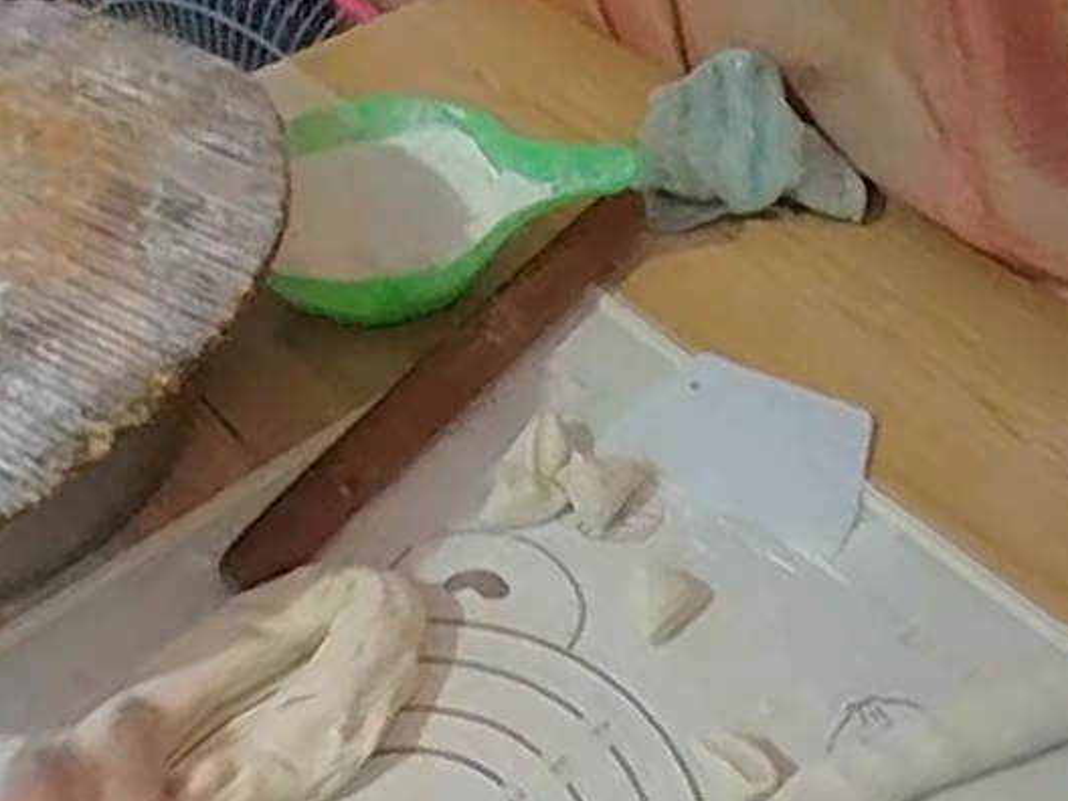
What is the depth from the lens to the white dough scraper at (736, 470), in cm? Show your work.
Edge pixels: (630, 399), (859, 514)
Real size parallel to the image plane ≈ 11.6 cm
Size in pixels = √((859 - 630)² + (514 - 399)²) = 256 px
Focal length ≈ 1300 px
Depth = focal length × real size / size in pixels = 1300 × 11.6 / 256 = 58.9 cm
